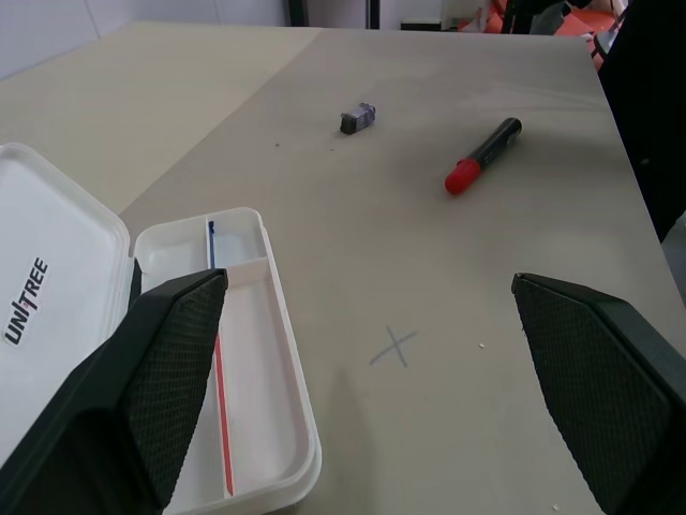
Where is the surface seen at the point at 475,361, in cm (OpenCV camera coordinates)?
(6.4, 5.0, 20.5)

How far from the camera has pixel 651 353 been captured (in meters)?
0.064

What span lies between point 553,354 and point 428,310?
146 mm

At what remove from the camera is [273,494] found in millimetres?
157

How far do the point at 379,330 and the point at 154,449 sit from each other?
0.164 metres

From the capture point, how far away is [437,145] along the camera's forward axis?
36.9cm

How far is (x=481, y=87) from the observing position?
46.4 centimetres

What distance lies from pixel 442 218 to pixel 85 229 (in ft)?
0.706

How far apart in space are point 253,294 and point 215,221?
7.6cm

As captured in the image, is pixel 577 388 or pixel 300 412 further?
pixel 300 412

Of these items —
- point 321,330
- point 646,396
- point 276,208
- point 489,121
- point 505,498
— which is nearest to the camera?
point 646,396

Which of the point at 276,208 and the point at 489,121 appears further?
the point at 489,121

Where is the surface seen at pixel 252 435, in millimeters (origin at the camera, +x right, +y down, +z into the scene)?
(-39, 76, 181)

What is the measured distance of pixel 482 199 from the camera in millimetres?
307

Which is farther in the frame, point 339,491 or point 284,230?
point 284,230

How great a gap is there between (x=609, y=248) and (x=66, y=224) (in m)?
0.314

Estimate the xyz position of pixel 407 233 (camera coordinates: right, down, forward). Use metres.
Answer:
(0.043, -0.017, 0.279)

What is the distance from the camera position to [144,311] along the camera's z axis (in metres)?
0.073

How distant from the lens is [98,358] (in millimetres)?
63

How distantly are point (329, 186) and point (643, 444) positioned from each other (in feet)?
0.929

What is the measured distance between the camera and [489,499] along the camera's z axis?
158mm

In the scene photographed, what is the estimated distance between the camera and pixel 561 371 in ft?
0.266

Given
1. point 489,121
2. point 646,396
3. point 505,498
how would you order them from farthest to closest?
point 489,121
point 505,498
point 646,396
